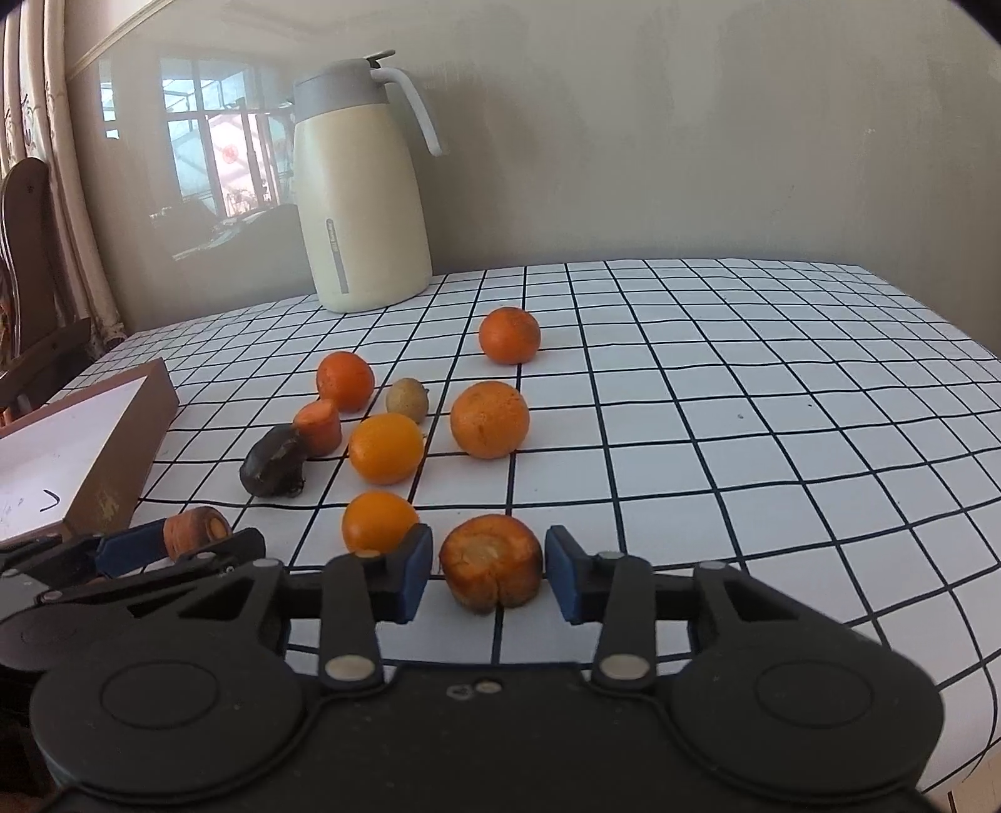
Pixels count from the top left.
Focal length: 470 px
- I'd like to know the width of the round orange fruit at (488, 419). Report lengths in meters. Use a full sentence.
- Width-wise, the round orange fruit at (488, 419) comes in at 0.038 m.
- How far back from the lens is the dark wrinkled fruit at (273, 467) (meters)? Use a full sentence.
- The distance between the camera and the dark wrinkled fruit at (273, 467) comes out to 0.210 m.
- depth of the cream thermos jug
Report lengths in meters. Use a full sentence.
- Measured from the camera, the cream thermos jug is 0.392 m away.
